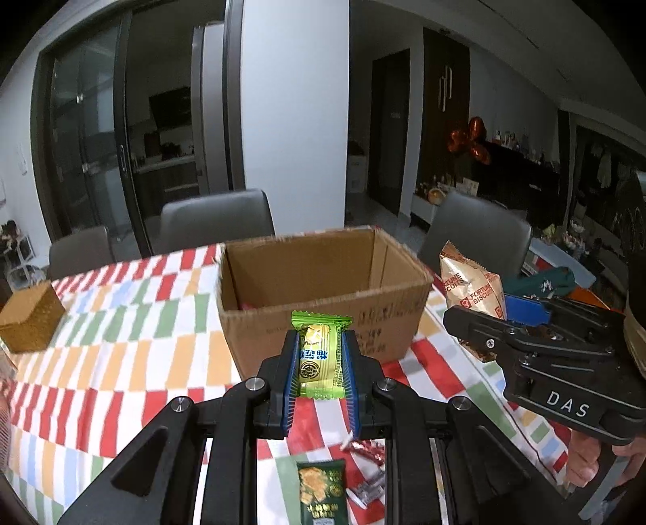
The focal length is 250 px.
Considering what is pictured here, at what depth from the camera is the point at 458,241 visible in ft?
2.446

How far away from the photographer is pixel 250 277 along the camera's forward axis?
352mm

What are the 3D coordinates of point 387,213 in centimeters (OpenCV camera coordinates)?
(82.7, -75.7, 291.7)

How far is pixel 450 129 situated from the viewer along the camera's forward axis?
2010mm

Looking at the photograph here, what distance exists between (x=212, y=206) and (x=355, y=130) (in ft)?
10.465

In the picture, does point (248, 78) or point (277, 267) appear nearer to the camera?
point (277, 267)

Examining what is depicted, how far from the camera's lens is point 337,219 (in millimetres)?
1544

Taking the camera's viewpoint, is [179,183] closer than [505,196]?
No

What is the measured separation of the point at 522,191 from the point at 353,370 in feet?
12.033

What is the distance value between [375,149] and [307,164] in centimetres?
226.2

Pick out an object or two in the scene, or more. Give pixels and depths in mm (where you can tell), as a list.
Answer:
- dark green cracker pack (321,497)
- tan basket (28,323)
- small green snack packet (321,351): 111 mm
- cardboard box (323,299)
- striped tablecloth (121,343): 334 mm

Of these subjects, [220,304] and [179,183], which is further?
[179,183]

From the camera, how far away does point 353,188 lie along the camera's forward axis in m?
3.473

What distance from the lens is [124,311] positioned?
403 mm

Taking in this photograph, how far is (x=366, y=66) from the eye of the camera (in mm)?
2498

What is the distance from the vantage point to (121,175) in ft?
3.419

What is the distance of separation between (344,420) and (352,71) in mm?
3899

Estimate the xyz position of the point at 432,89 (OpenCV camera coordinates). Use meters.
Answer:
(1.107, -1.823, 1.754)
